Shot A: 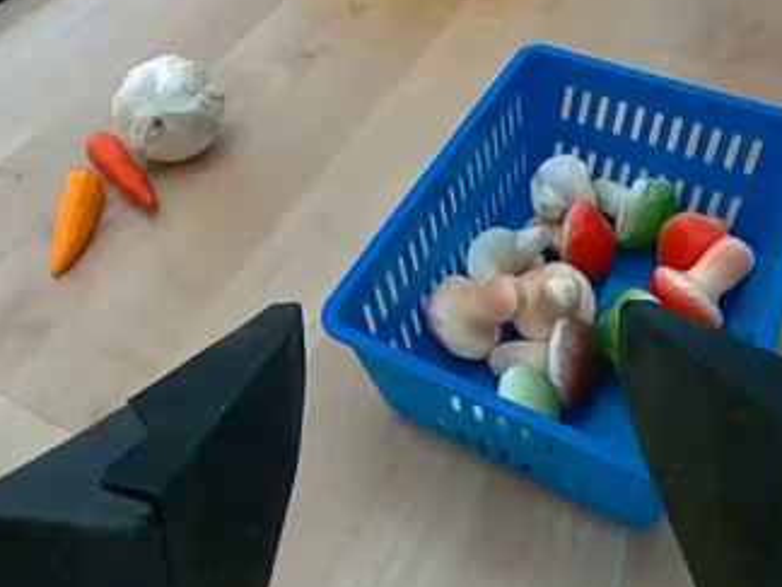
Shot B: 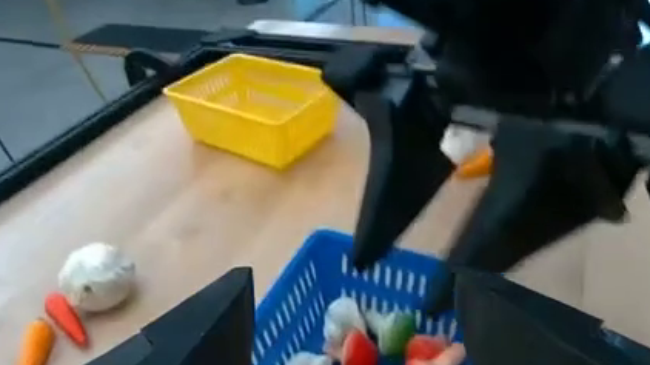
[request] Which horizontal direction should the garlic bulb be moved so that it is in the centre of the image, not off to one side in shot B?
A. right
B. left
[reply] A.
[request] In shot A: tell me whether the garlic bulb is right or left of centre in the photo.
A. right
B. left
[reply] B.
